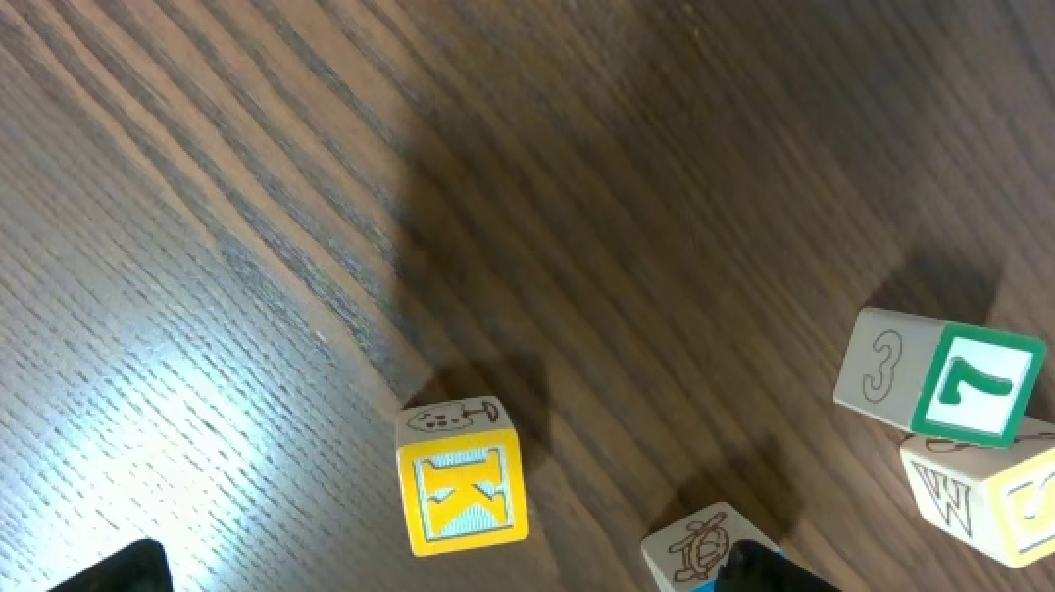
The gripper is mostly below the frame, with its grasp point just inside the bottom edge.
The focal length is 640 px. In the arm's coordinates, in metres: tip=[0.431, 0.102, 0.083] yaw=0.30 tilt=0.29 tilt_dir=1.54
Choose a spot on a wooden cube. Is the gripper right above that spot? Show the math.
Wooden cube: pixel (459, 457)
Going straight down, the gripper lands at: (412, 449)
Offset right in the image ~ 0.011 m
Offset up in the image ~ -0.001 m
Image right, in the arm's axes = (cos(yaw), sin(yaw)) = (cos(0.30), sin(0.30)) = (0.955, 0.296)
Image up, in the arm's axes = (-sin(yaw), cos(yaw)) = (-0.296, 0.955)
Move = offset right * image right + offset up * image up = 0.011 * (0.955, 0.296) + (-0.001) * (-0.296, 0.955) = (0.011, 0.002) m
Goal = tip + move = (0.431, 0.102) + (0.011, 0.002) = (0.442, 0.104) m
Length of the move = sqrt(0.011**2 + 0.002**2) = 0.011 m
Lined up (within 0.02 m)? 0.011 < 0.02, so yes
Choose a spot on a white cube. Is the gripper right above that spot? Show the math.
White cube: pixel (685, 549)
Going straight down, the gripper lands at: (412, 449)
Offset right in the image ~ 0.080 m
Offset up in the image ~ -0.037 m
Image right, in the arm's axes = (cos(yaw), sin(yaw)) = (cos(0.30), sin(0.30)) = (0.955, 0.296)
Image up, in the arm's axes = (-sin(yaw), cos(yaw)) = (-0.296, 0.955)
Move = offset right * image right + offset up * image up = 0.080 * (0.955, 0.296) + (-0.037) * (-0.296, 0.955) = (0.087, -0.012) m
Goal = tip + move = (0.431, 0.102) + (0.087, -0.012) = (0.518, 0.090) m
Length of the move = sqrt(0.087**2 + (-0.012)**2) = 0.088 m
Lined up (within 0.02 m)? 0.088 >= 0.02, so no
